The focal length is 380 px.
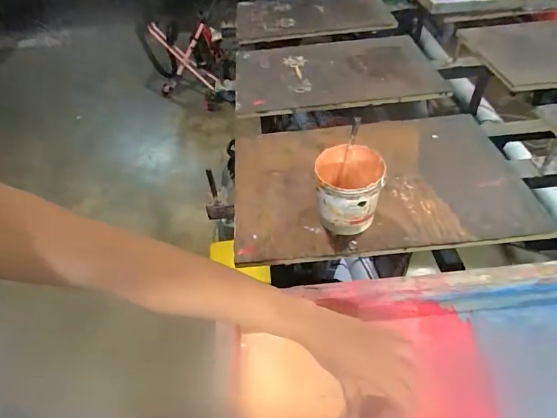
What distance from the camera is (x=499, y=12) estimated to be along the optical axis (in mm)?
1492

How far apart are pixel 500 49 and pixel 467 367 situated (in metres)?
1.206

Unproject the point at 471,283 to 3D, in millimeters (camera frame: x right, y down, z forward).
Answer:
(307, 118, 609)

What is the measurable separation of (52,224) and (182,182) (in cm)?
199.3

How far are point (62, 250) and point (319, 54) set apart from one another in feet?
3.686

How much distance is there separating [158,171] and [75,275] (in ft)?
6.811

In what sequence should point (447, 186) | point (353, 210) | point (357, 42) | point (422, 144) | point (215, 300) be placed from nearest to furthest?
point (215, 300) → point (353, 210) → point (447, 186) → point (422, 144) → point (357, 42)

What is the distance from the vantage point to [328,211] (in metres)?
0.692

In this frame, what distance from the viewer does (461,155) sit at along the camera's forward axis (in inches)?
34.47

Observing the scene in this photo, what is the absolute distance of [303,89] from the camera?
1162 mm

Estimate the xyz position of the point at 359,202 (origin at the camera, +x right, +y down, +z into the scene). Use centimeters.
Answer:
(14.0, -1.1, 65.8)

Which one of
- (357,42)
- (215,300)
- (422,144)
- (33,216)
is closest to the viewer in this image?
(33,216)

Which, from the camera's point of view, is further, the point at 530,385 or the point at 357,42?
the point at 357,42

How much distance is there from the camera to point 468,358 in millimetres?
558

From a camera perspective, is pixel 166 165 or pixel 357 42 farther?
pixel 166 165

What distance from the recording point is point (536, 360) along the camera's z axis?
557mm

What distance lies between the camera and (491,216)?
77.9 centimetres

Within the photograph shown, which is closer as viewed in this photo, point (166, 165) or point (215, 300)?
point (215, 300)

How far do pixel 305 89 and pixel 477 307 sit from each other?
79.0 centimetres

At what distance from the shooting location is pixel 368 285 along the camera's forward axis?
0.609 metres

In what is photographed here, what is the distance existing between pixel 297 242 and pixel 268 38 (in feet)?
3.546

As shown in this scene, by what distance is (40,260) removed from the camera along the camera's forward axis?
13.12 inches

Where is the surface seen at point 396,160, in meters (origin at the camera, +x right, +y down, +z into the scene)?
(0.262, -0.108, 0.846)
